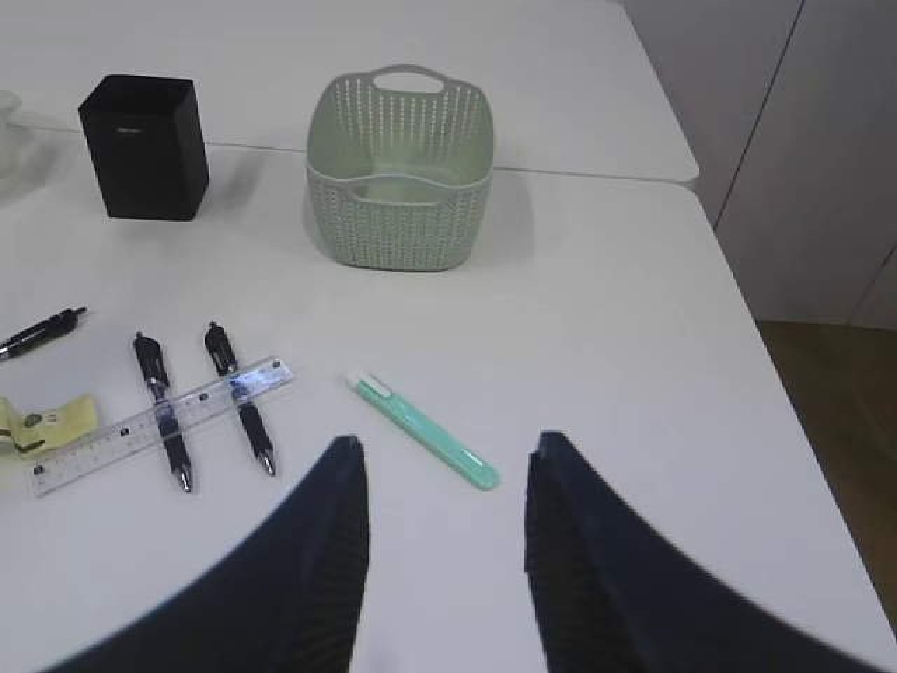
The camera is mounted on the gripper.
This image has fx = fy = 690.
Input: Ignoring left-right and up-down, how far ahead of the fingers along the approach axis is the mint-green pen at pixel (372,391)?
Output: 12.0 inches
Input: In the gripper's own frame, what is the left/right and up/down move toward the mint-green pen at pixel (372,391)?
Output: 1.7 inches to the left / 6.7 inches down
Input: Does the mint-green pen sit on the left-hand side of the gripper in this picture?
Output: yes
